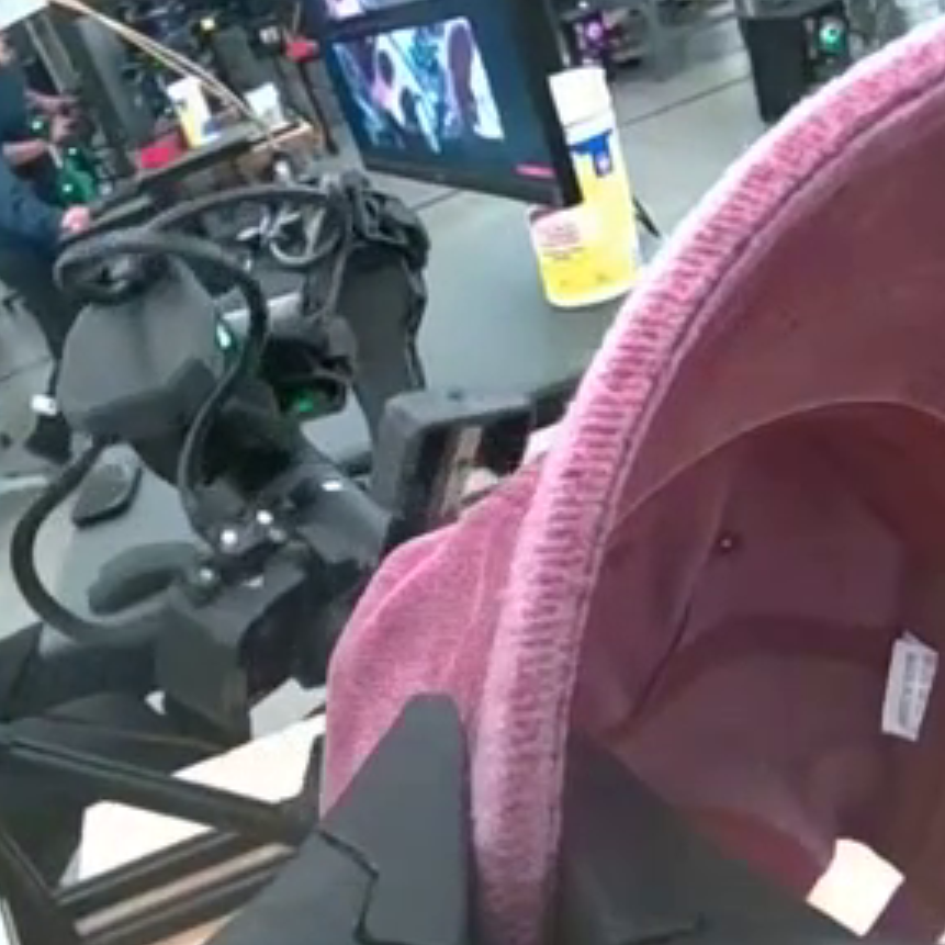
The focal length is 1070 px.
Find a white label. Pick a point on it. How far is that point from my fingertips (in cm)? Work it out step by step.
Where the fingertips would meet: at (474, 745), depth ≈ 10.9 cm
White label: at (910, 689), depth ≈ 16.8 cm
Forward = object depth - fingertip depth = 16.8 - 10.9 = 5.9 cm
Right of the fingertips ≈ 7.5 cm
Down from the fingertips ≈ 0.1 cm
Distance = √(forward² + right² + down²) = √(5.9² + 7.5² + 0.1²) = 9.5 cm
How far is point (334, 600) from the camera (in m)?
0.40
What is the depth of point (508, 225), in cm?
145.1
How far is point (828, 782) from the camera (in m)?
0.17
